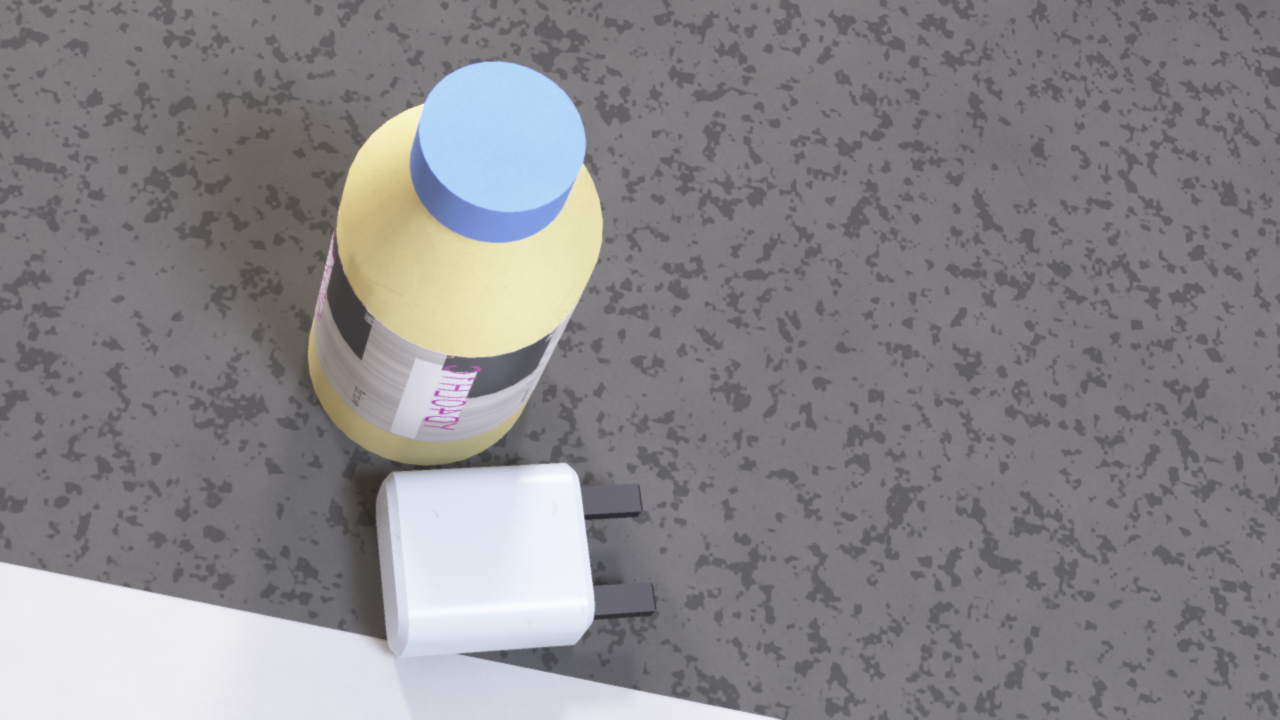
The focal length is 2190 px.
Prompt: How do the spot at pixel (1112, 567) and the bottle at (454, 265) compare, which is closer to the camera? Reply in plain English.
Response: The bottle at (454, 265).

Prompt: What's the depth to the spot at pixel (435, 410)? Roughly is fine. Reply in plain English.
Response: Depth: 445 mm.

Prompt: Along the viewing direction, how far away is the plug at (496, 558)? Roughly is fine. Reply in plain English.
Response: 448 mm, roughly.

